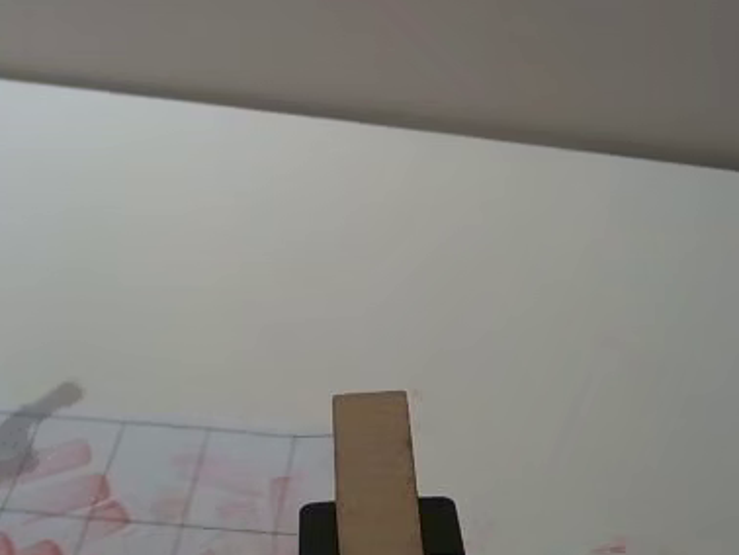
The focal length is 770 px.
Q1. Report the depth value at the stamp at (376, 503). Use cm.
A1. 16.1 centimetres

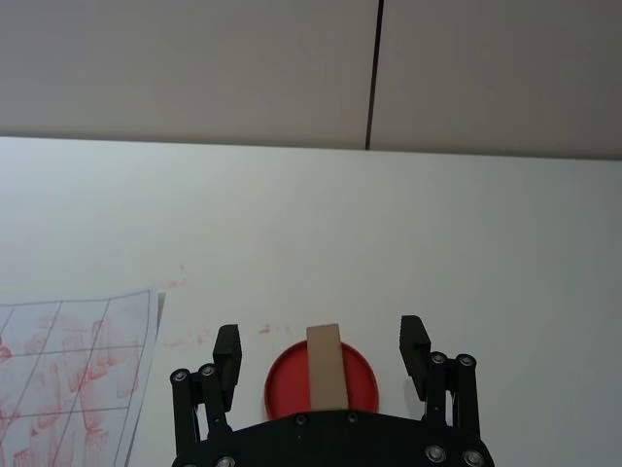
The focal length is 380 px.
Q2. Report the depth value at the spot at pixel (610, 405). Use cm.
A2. 22.6 centimetres

